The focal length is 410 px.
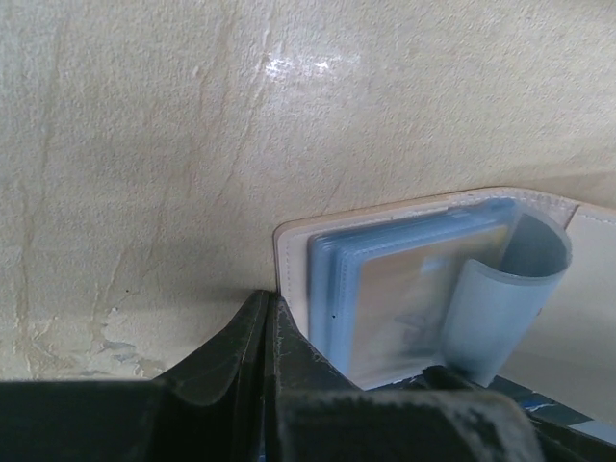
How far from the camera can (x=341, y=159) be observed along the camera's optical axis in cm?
11.8

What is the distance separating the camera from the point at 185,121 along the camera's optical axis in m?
0.099

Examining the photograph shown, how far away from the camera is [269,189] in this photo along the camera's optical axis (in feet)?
0.387

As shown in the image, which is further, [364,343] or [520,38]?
[364,343]

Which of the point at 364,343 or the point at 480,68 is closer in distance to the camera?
the point at 480,68

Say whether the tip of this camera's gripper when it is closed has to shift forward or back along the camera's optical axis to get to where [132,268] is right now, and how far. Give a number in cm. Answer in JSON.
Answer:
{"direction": "back", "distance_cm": 2.5}

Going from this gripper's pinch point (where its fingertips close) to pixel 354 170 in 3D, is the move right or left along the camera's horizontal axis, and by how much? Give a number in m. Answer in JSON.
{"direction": "right", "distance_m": 0.028}

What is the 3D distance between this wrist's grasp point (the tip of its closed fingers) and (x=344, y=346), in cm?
3.8

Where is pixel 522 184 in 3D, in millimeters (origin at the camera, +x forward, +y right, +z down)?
(146, 74, -16)

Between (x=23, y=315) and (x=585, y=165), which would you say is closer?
(x=23, y=315)

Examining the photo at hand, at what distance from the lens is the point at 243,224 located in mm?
124

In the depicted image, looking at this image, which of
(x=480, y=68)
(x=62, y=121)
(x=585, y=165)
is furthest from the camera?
(x=585, y=165)

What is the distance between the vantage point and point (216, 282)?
136mm

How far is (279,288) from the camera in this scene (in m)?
0.144

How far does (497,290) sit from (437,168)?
1.87 inches

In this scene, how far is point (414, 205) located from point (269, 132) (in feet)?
0.184

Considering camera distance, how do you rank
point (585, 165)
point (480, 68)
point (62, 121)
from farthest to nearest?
point (585, 165)
point (480, 68)
point (62, 121)

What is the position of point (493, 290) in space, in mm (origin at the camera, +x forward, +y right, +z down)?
(143, 63, 20)

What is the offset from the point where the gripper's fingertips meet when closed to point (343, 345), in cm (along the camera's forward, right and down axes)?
(1.5, 2.8, 1.9)

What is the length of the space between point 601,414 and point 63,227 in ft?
0.721

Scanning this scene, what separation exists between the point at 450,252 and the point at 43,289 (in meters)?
0.134

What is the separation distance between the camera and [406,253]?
141 millimetres

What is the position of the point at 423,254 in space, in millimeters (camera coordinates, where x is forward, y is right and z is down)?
(145, 40, 8)

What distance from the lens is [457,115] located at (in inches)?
4.72

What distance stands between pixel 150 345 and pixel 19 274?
0.171 feet

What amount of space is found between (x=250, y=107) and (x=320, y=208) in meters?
0.040

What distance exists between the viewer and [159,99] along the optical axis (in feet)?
0.307
